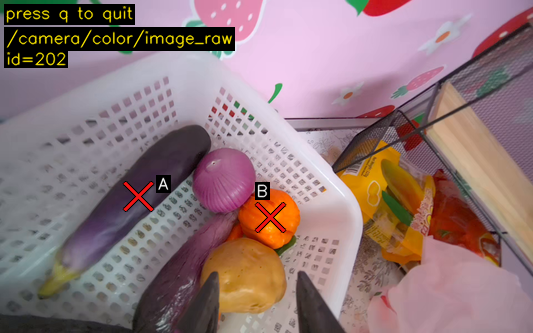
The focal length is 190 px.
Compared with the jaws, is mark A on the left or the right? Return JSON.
{"value": "left"}
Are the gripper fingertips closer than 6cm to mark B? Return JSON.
{"value": false}
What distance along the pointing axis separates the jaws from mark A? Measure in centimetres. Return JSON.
{"value_cm": 8.7}
